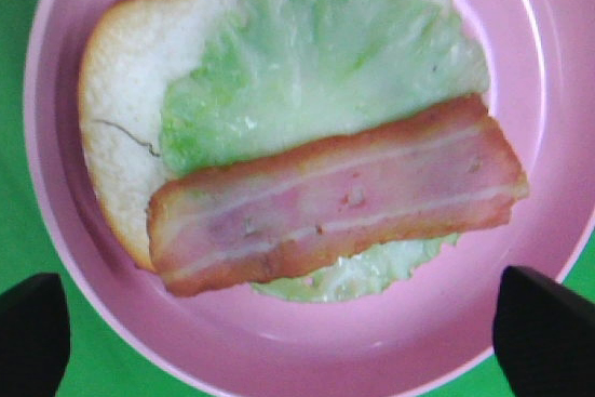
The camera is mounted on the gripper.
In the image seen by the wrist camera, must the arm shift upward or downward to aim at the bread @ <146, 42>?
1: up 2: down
1: up
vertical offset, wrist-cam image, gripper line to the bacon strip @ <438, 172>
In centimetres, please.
Up: 0.2 cm.
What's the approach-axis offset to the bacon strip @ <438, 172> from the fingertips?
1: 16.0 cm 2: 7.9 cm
2: 7.9 cm
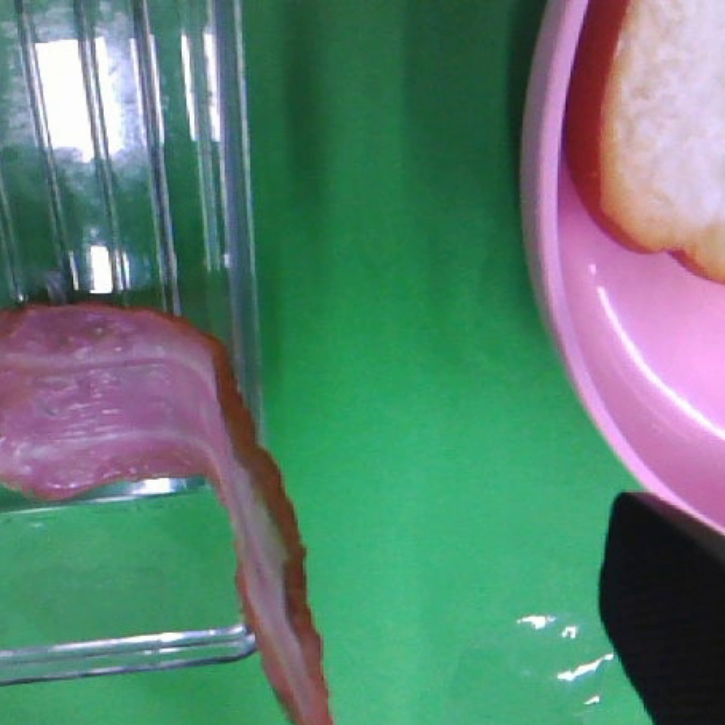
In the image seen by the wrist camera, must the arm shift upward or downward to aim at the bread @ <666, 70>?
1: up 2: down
1: up
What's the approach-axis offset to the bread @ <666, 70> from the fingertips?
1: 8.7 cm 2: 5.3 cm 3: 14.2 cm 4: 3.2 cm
2: 5.3 cm
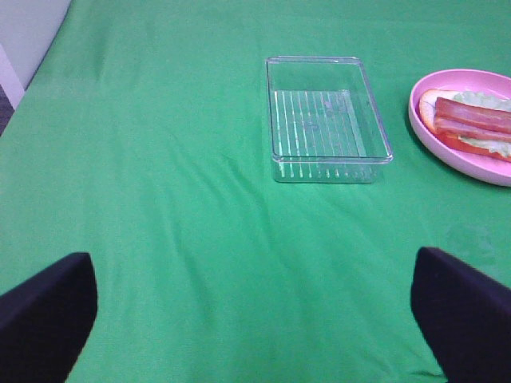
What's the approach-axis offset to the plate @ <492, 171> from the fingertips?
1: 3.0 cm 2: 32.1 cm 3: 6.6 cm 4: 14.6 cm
2: 32.1 cm
